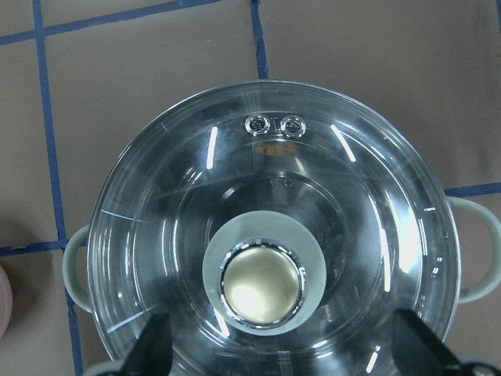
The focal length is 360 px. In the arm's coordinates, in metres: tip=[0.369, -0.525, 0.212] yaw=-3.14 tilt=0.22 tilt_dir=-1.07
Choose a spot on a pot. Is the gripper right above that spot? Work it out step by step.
Pot: at (270, 211)
Where the gripper would land: (280, 308)
Offset right in the image ≈ -0.006 m
Offset up in the image ≈ 0.048 m
Image right, in the arm's axes = (cos(yaw), sin(yaw)) = (cos(-3.14), sin(-3.14)) = (-1.000, -0.002)
Image up, in the arm's axes = (-sin(yaw), cos(yaw)) = (0.002, -1.000)
Move = offset right * image right + offset up * image up = -0.006 * (-1.000, -0.002) + 0.048 * (0.002, -1.000) = (0.006, -0.048) m
New position = tip + move = (0.369, -0.525) + (0.006, -0.048) = (0.375, -0.573) m
Length of the move = sqrt(0.006^2 + (-0.048)^2) = 0.048 m
Lined up (within 0.02 m)? 0.048 >= 0.02, so no
